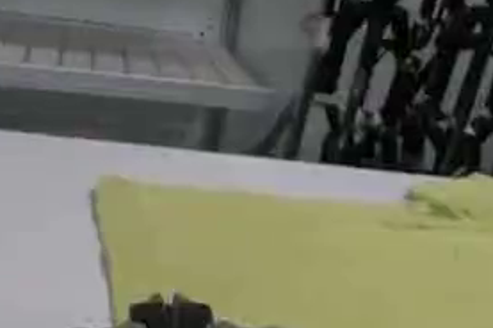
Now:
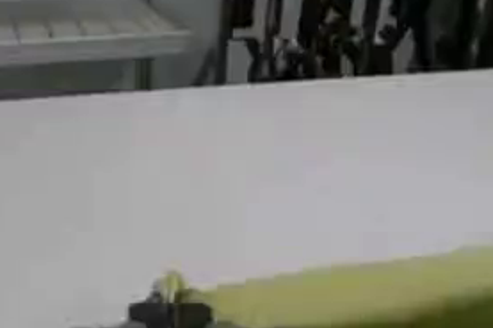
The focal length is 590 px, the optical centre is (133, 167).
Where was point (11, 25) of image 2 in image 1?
[89, 53]
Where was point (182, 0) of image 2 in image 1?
[267, 56]
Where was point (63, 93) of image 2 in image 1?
[129, 127]
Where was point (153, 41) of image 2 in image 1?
[230, 93]
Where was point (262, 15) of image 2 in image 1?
[348, 83]
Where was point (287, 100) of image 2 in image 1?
[367, 187]
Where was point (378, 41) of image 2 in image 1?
[468, 131]
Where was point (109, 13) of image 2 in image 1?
[190, 56]
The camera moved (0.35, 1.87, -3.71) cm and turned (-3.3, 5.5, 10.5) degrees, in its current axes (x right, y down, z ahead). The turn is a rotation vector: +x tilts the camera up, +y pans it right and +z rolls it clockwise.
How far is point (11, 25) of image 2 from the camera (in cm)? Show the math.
Same point in image 1: (89, 53)
Lens distortion: small
Corrected for the turn = (89, 53) rotated by (3.3, -5.5, -10.5) degrees = (7, 31)
Disparity in y = 31 − 25 = 6 px, too small to triangulate
Depth ≈ 108.3 cm
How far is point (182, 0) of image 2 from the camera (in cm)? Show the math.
Same point in image 1: (267, 56)
Lens distortion: small
Corrected for the turn = (267, 56) rotated by (3.3, -5.5, -10.5) degrees = (185, 5)
Disparity in y = 5 − 0 = 5 px, too small to triangulate
Depth ≈ 106.6 cm
